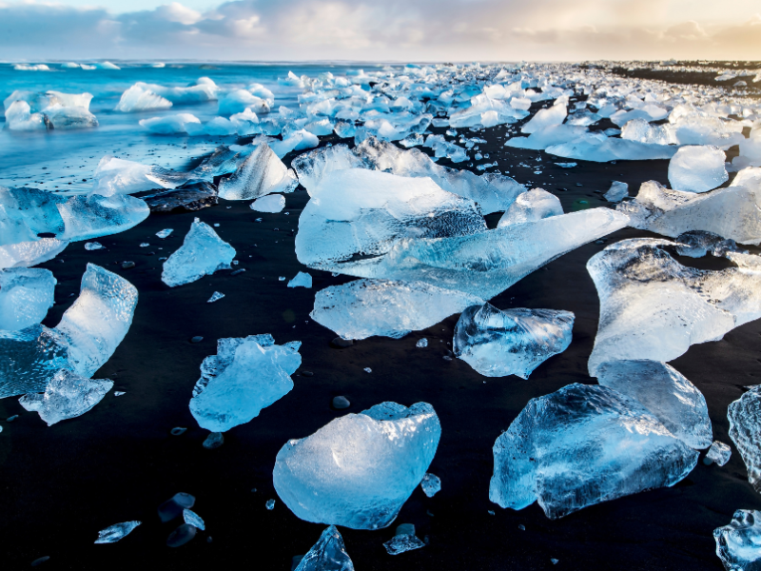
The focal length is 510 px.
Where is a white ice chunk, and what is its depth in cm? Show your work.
Location: (358, 465)
Opposite edges: (283, 500), (439, 427)
Apparent size = sqrt((439 - 283)**2 + (500 - 427)**2) = 172 px
Actual size ~ 39.0 cm
Distance = focal length * actual size / apparent size = 510 * 39.0 / 172 = 115.6 cm
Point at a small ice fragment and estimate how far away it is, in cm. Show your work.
Location: (116, 532)
Opposite edges: (95, 541), (140, 522)
Apparent size = sqrt((140 - 95)**2 + (541 - 522)**2) = 49 px
Actual size ~ 10.4 cm
Distance = focal length * actual size / apparent size = 510 * 10.4 / 49 = 108.2 cm
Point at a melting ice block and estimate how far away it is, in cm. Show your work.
Location: (584, 452)
Opposite edges: (495, 462), (696, 452)
Apparent size = sqrt((696 - 495)**2 + (462 - 452)**2) = 201 px
Actual size ~ 47.4 cm
Distance = focal length * actual size / apparent size = 510 * 47.4 / 201 = 120.3 cm
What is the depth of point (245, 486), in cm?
120.2
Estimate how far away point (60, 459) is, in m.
1.276
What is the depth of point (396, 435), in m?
1.185
